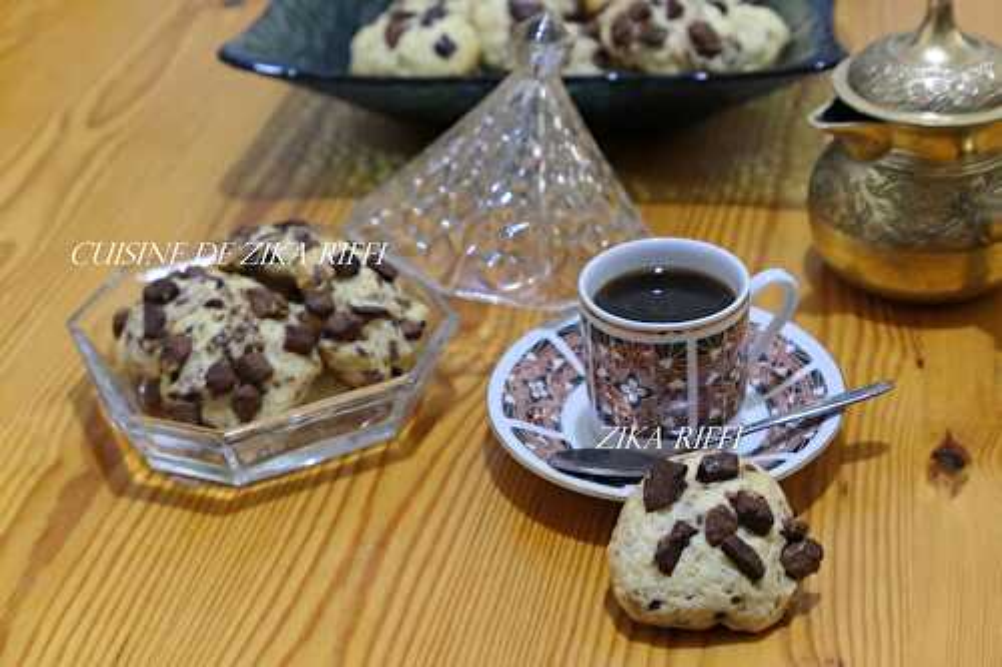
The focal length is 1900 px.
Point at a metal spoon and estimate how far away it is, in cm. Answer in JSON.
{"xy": [646, 457], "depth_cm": 61.6}
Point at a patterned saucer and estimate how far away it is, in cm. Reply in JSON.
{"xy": [564, 405], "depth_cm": 66.2}
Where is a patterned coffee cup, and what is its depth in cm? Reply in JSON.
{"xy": [674, 349], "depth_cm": 61.1}
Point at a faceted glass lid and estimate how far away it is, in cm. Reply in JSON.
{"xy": [508, 191], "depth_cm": 76.7}
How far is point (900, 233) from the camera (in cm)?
67.4
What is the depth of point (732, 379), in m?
0.63
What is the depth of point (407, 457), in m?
0.66
